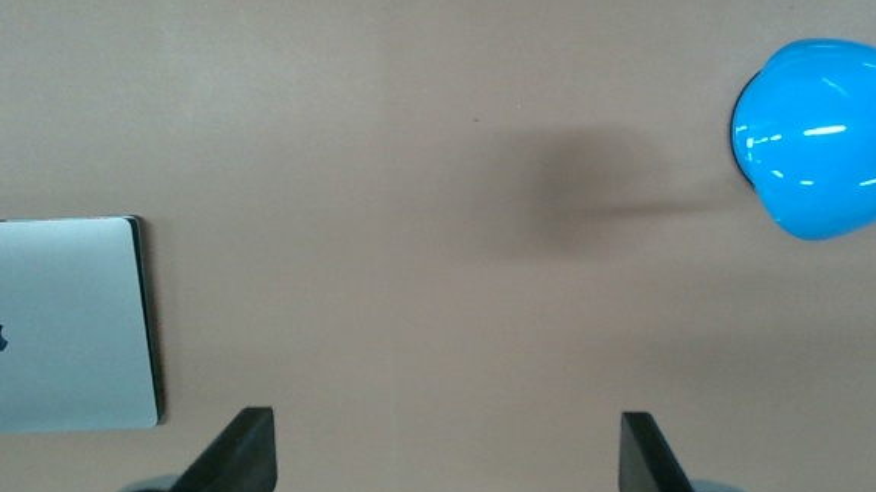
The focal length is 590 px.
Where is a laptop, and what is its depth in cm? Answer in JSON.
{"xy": [76, 335], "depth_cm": 57.1}
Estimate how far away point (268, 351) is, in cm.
58.1
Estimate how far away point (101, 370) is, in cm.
57.5
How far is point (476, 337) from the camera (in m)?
0.579
